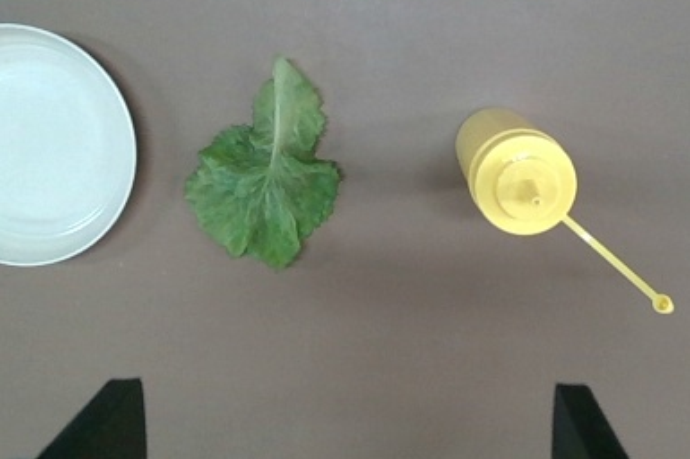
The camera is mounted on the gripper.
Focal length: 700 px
Q: I need to center on the green lettuce leaf. Shift left or right?
A: left
Q: Looking down the gripper's axis, how far ahead of the tips is the yellow squeeze bottle in m? Just the number.
A: 0.245
Q: Compute the depth of the green lettuce leaf in camera coordinates. (Unit: m) Just the number.
A: 0.564
Q: side-to-side offset of the yellow squeeze bottle from fingertips
(Unit: m) Just the number. Use signs: + is right.
A: 0.081
Q: In the tool frame, what's the up-or-down component of the offset to the yellow squeeze bottle from the tool axis in m? Just the number. Positive means up.
A: 0.017
